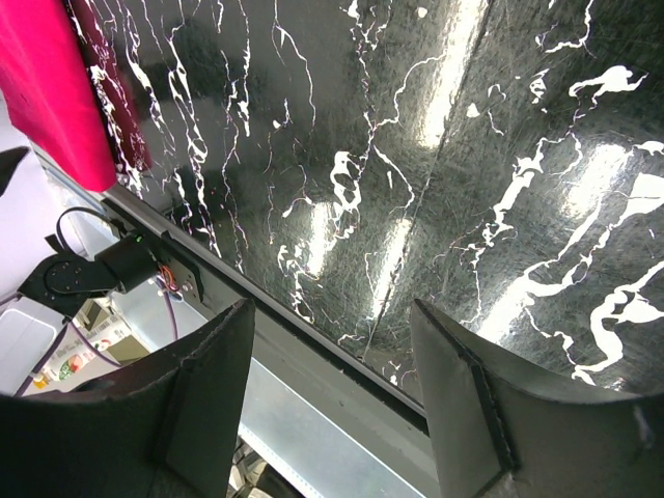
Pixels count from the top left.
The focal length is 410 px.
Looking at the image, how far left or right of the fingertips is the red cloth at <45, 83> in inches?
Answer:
left: 10.8 in
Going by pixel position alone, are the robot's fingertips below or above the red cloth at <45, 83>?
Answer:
below
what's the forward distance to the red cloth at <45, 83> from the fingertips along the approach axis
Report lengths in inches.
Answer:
11.4 in
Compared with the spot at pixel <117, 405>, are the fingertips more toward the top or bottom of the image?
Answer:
top
